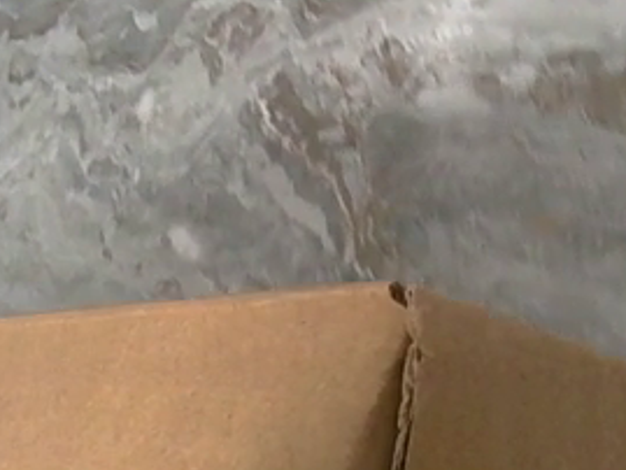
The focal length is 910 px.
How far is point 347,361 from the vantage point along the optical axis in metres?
0.086

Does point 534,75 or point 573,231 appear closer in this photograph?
point 573,231

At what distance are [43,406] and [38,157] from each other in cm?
48.7

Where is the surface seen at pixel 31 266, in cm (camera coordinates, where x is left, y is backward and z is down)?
(16.7, -54.6, 1.9)

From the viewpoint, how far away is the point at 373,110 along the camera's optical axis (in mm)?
396

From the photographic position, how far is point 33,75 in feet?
2.107

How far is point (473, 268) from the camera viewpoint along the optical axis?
329 millimetres

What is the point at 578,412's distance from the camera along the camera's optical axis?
0.318ft

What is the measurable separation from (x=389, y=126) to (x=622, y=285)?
13.3 cm

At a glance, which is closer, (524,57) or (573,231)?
(573,231)

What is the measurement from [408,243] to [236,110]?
0.149m

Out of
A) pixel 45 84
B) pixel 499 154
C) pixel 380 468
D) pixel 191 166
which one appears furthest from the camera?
pixel 45 84

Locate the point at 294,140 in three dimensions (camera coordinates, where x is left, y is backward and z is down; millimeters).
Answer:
(8, -424, -44)

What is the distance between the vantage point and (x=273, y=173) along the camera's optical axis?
16.76 inches

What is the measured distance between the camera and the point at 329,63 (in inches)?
16.89

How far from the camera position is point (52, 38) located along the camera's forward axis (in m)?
0.648

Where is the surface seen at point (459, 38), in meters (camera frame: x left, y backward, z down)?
(-0.061, -0.377, -0.082)

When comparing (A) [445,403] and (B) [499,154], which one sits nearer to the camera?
(A) [445,403]

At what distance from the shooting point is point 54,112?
0.601 metres

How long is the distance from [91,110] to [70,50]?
7.5cm

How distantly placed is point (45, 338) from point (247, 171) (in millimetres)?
303

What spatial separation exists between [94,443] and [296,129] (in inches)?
12.67

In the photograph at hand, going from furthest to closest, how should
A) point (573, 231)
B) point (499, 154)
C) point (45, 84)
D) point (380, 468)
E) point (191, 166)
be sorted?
point (45, 84) > point (191, 166) > point (499, 154) > point (573, 231) > point (380, 468)
